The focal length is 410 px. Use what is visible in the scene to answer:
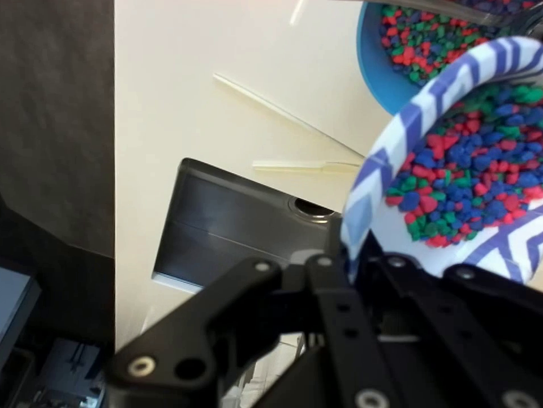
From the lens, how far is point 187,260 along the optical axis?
1004 millimetres

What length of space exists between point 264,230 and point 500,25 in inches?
32.74

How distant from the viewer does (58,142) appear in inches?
87.79

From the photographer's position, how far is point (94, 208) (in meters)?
2.811

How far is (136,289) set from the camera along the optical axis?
3.446 feet

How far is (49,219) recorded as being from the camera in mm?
3112

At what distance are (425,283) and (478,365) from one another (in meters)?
0.037

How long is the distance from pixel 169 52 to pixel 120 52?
0.168ft

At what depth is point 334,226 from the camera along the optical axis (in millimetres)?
154

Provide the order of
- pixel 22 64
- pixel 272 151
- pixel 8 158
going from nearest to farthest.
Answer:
pixel 272 151
pixel 22 64
pixel 8 158

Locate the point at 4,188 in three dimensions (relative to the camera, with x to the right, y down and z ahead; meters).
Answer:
(-1.830, -0.106, 2.823)

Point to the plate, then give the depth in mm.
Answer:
(413, 121), 129 mm

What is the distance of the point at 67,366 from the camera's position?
5.438 meters

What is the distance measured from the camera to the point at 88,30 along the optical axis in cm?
155.8

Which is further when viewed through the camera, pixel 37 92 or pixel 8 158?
pixel 8 158

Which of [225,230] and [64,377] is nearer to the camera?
[225,230]

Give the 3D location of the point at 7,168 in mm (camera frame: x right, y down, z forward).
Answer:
(-1658, -222, 2586)

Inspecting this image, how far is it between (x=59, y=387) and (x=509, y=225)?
6.302m

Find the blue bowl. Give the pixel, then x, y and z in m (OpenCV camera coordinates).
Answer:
(376, 80), at (0.074, -0.086, 0.291)
